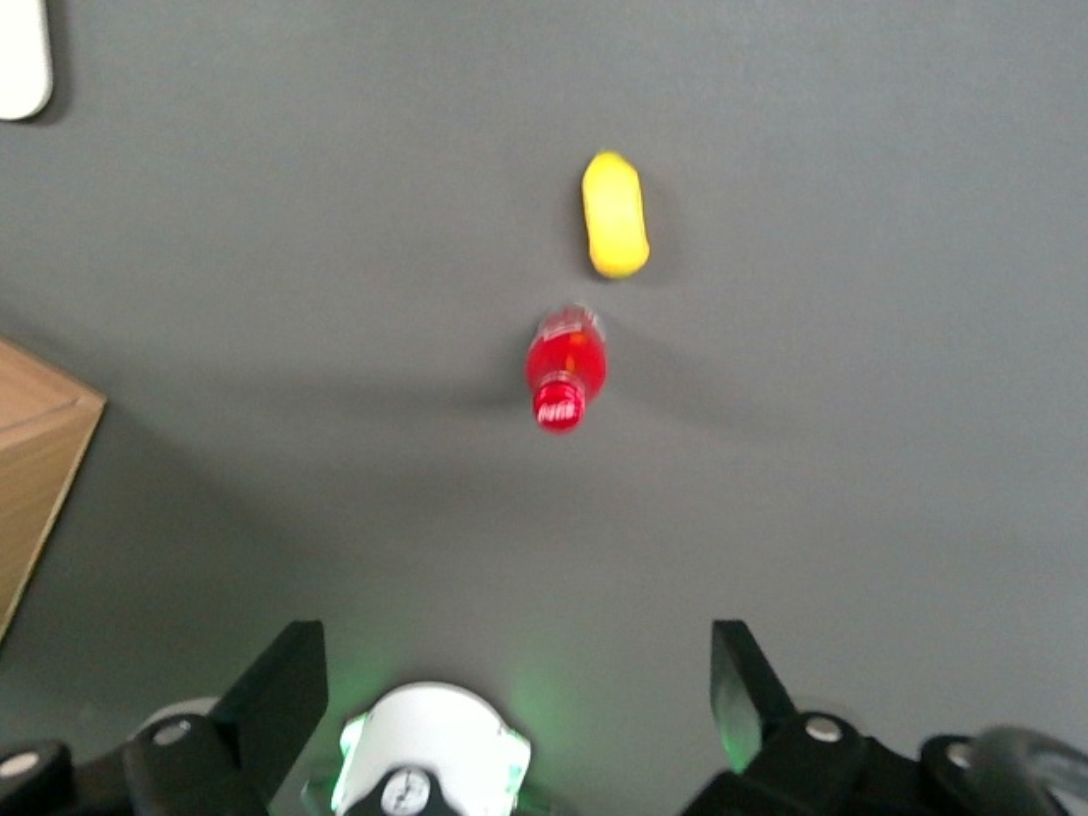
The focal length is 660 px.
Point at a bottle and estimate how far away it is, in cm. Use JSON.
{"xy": [565, 364], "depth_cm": 38.1}
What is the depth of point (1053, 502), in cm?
55.2
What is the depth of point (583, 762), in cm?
66.4
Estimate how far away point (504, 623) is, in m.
0.613
